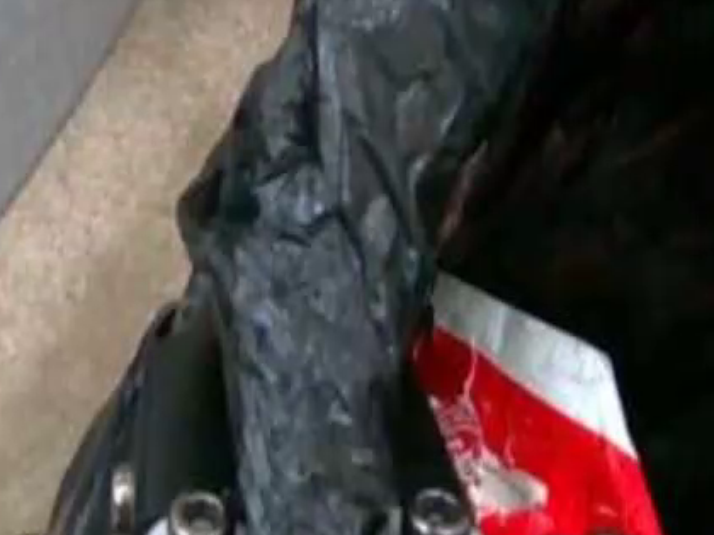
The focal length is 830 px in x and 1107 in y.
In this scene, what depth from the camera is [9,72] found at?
1.559 feet

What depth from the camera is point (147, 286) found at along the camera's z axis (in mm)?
512

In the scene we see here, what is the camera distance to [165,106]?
587 mm

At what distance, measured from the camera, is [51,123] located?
53.7 cm

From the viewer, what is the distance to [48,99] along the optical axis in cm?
52.4

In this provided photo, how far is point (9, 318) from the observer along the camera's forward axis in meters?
0.477

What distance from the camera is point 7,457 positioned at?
43.5 cm

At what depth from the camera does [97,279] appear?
0.505m

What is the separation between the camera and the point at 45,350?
1.551 ft

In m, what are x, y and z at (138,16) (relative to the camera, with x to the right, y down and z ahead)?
(-0.168, -0.146, 0.625)
